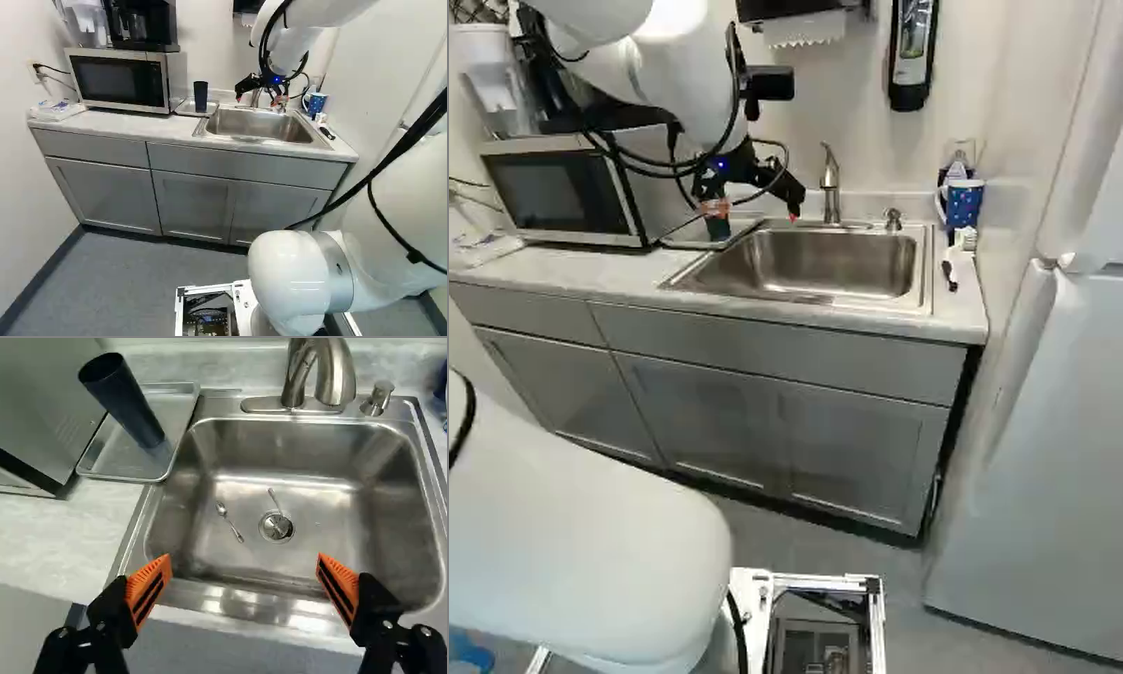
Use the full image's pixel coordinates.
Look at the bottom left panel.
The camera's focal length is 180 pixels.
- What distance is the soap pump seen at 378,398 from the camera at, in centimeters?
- 40.4 centimeters
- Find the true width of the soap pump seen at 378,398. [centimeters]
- 4.5 centimeters
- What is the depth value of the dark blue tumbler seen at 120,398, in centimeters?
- 34.2 centimeters
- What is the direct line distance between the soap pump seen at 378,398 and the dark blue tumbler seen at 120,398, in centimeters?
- 53.8 centimeters
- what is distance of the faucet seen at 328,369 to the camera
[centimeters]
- 22.6 centimeters
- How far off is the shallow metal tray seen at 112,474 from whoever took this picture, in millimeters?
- 435 millimeters
